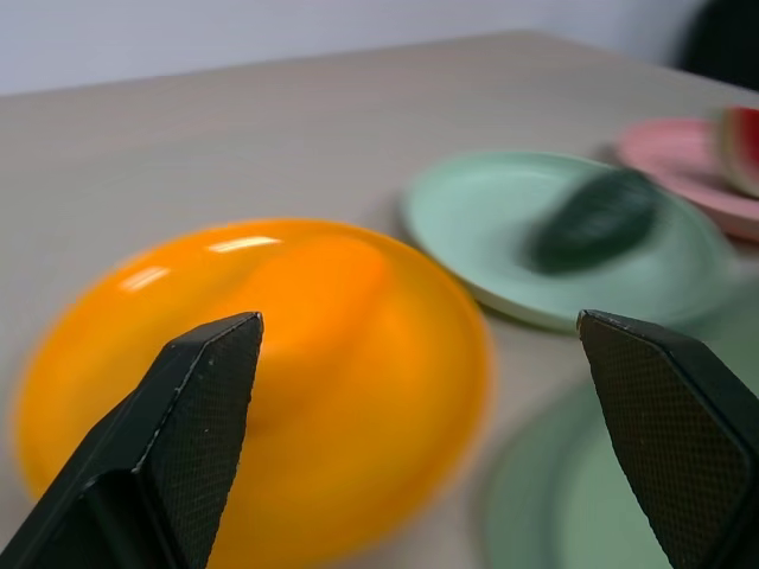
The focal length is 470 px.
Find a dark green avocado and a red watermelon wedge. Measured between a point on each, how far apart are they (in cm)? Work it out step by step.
Dark green avocado: pixel (610, 213), depth ≈ 25.5 cm
Red watermelon wedge: pixel (739, 125), depth ≈ 31.0 cm
Offset across the image ≈ 13.4 cm
Depth offset = 31.0 − 25.5 = 5.5 cm
Distance = √(offset across the image² + depth offset²) = √(13.4² + 5.5²) = 14.5 cm
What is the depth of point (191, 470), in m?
0.067
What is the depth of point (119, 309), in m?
0.228
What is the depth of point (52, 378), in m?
0.194
